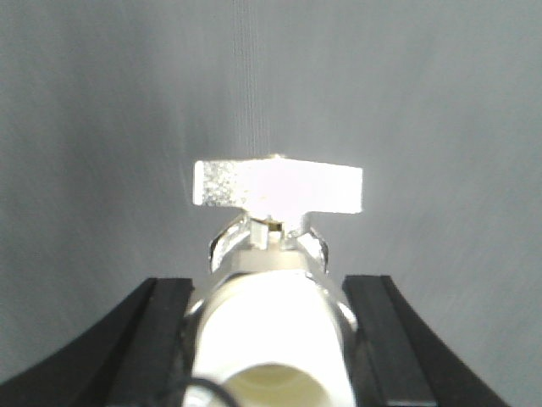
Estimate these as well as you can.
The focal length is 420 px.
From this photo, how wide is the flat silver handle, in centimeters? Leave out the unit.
1.8
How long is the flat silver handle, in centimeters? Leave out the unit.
4.9
